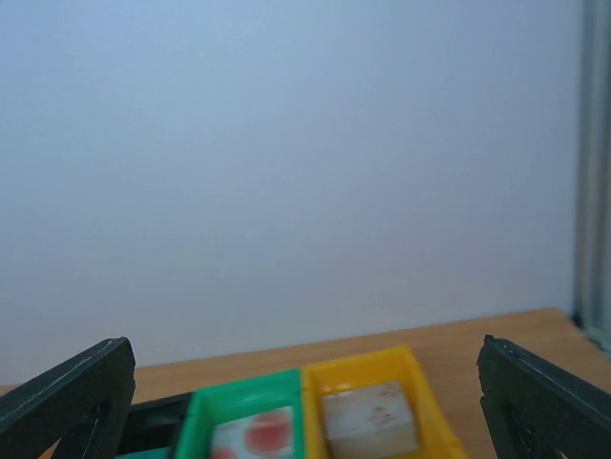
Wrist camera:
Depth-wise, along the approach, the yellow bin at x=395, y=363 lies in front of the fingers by 226 millimeters.
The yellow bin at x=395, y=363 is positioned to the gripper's right.
